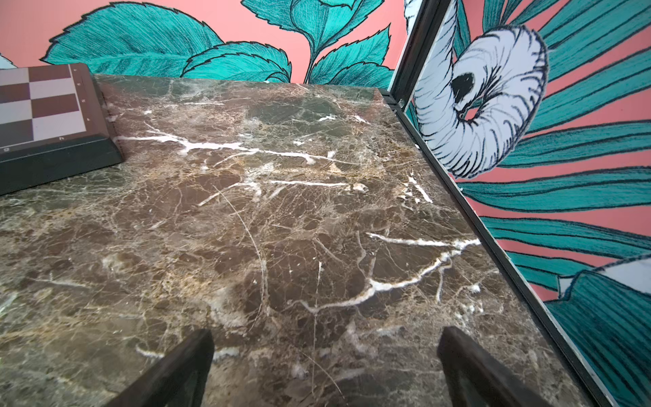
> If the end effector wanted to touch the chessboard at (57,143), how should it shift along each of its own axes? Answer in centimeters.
left: 22 / up: 5 / forward: 12
